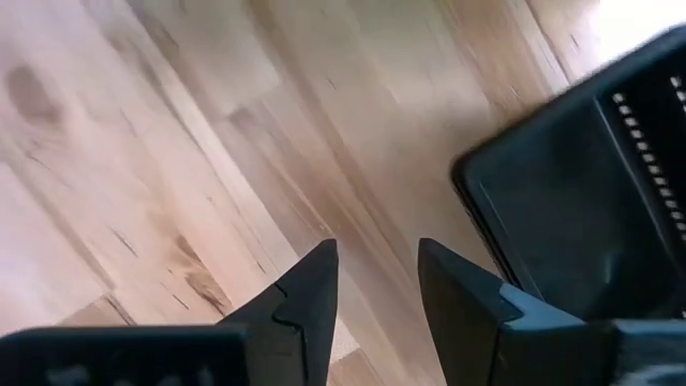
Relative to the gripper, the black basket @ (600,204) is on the right.
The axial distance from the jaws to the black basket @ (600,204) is 89 mm.
